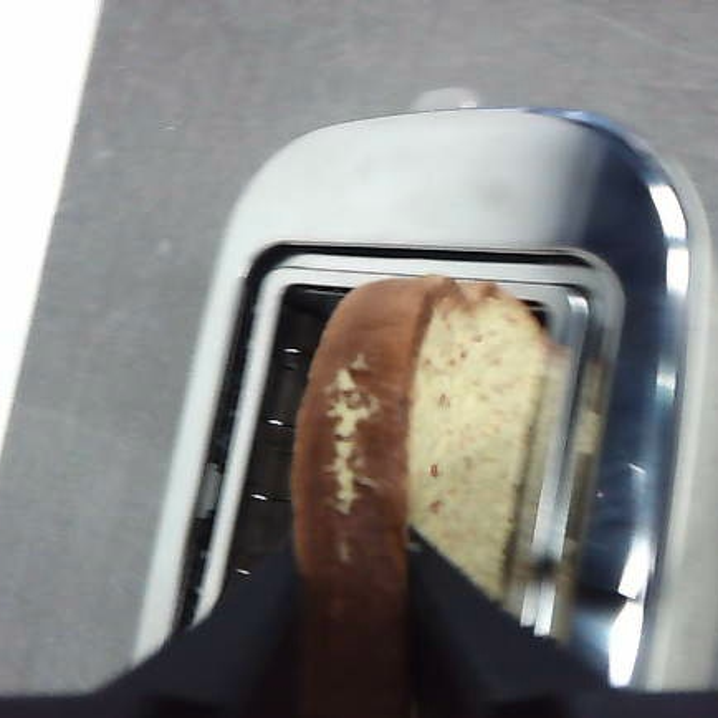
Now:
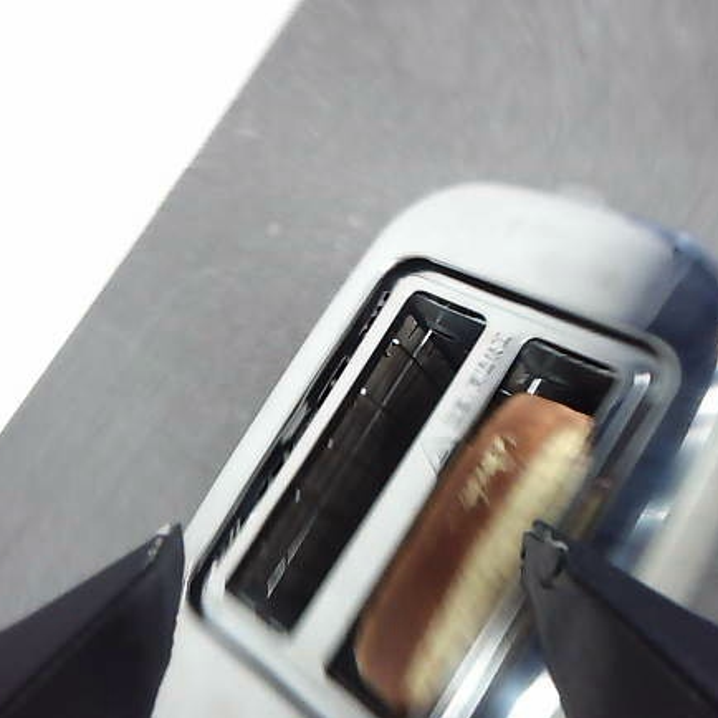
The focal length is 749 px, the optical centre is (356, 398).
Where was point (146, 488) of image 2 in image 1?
[134, 568]
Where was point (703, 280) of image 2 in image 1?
[610, 151]
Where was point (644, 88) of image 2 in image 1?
out of view
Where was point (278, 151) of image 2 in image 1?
[140, 162]
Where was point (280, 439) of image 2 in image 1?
[197, 513]
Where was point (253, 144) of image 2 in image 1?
[113, 165]
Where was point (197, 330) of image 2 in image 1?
[126, 383]
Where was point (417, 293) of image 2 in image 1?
[291, 287]
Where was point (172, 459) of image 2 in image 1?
[149, 528]
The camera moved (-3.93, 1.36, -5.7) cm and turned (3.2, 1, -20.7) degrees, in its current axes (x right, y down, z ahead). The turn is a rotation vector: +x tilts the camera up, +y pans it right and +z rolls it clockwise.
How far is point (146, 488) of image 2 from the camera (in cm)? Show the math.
In image 1: (134, 568)
Lens distortion: small
Without the rotation = (134, 568) rotated by (-3.2, -1, 20.7) degrees = (63, 519)
Shift in x = 63 − 146 = -83 px
Pixels from centre = 63 − 356 = -293 px
Depth = (focal length × move right − pixels from centre × move ahead) ÷ shift = (749 × (-3.93) − (-293) × (-5.7)) ÷ (-83) = (-2943.57 − 1670.1) ÷ (-83) = -4613.67 ÷ (-83) = 55.6 cm
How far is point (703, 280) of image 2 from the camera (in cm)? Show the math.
In image 1: (610, 151)
Lens distortion: small
Without the rotation = (610, 151) rotated by (-3.2, -1, 20.7) degrees = (655, 298)
Shift in x = 655 − 703 = -48 px
Pixels from centre = 655 − 356 = 299 px
Depth = (focal length × move right − pixels from centre × move ahead) ÷ shift = (749 × (-3.93) − 299 × (-5.7)) ÷ (-48) = (-2943.57 − (-1704.3)) ÷ (-48) = -1239.27 ÷ (-48) = 25.8 cm
